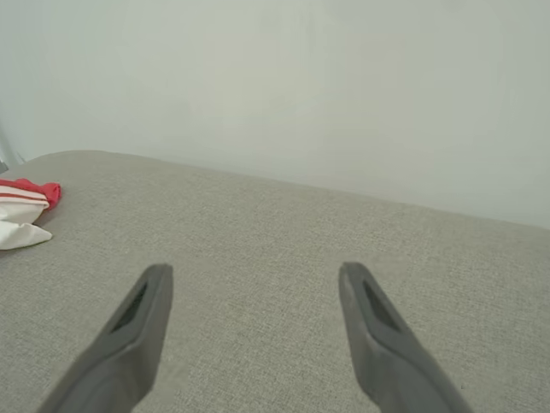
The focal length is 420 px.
The spot at (164,28) sits 0.597 metres from the camera.
The z-distance from the camera to the spot at (185,351) is 0.250 metres.
In this photo, of the spot at (64,30) and the spot at (338,89), the one closer to the camera is the spot at (338,89).
In this image, the depth of the spot at (380,124) is roughly 0.521 metres.
In this image, the depth of the spot at (426,96) is roughly 0.481 metres.
The spot at (205,173) has a depth from the camera of 0.485 metres.
The distance of the spot at (380,124) from the spot at (426,96) is about 0.063 metres.
